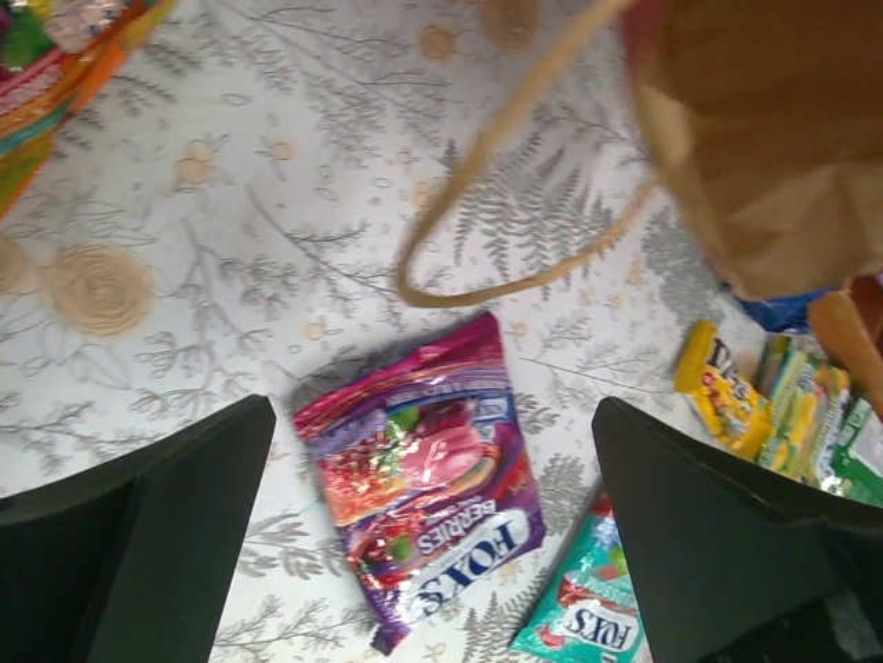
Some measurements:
Input: Depth to the colourful snack at (428, 482), please. Tell me briefly.
Output: Around 12 in.
